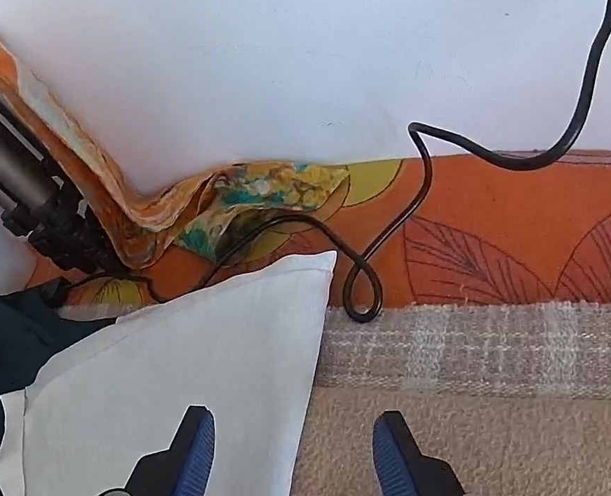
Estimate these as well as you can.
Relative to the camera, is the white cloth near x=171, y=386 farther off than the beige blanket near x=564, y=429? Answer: yes
